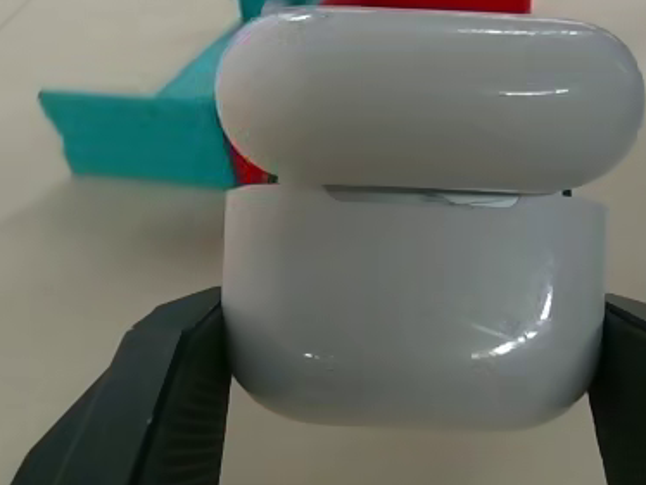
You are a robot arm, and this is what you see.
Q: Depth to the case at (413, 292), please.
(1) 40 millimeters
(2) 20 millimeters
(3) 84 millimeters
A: (3) 84 millimeters
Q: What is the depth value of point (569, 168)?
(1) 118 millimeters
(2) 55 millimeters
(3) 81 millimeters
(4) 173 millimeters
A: (3) 81 millimeters
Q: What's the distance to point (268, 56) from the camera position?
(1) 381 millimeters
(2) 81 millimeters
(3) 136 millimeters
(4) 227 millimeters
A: (2) 81 millimeters
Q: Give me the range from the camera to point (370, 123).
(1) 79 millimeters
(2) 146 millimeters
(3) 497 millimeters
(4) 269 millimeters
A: (1) 79 millimeters
